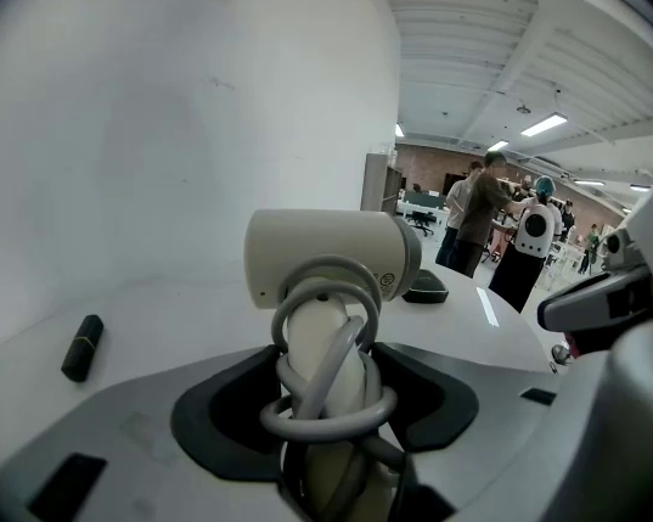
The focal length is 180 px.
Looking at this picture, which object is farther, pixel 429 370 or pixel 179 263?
pixel 179 263

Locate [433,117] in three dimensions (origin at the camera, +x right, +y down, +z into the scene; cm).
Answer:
(222.4, -293.8, 289.9)

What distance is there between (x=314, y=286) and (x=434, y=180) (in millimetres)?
5103

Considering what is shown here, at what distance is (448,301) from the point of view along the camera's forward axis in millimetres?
238

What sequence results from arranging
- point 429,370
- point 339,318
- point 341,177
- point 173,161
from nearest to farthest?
point 429,370 < point 339,318 < point 173,161 < point 341,177

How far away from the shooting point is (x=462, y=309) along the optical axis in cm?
22.1

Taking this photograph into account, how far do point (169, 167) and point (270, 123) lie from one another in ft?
0.84

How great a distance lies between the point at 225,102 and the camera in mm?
253

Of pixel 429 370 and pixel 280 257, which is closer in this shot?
pixel 429 370

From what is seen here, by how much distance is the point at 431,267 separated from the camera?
335 millimetres

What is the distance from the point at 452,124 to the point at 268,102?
4.66m

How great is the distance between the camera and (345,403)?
0.249 feet

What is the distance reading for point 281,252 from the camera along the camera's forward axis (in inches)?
4.43

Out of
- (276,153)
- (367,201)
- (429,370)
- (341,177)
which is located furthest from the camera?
(367,201)

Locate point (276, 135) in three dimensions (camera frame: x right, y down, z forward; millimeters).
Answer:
(-122, -310, 392)

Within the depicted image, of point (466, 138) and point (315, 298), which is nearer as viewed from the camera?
point (315, 298)

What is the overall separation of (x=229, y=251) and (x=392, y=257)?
36.3cm

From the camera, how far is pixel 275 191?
0.45 m

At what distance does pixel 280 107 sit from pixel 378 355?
0.53 m

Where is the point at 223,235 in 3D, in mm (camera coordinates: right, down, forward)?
(-216, -53, 352)

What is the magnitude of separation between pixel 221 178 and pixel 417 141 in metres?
5.04

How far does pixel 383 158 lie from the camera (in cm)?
97.5

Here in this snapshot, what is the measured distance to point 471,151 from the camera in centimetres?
341.5
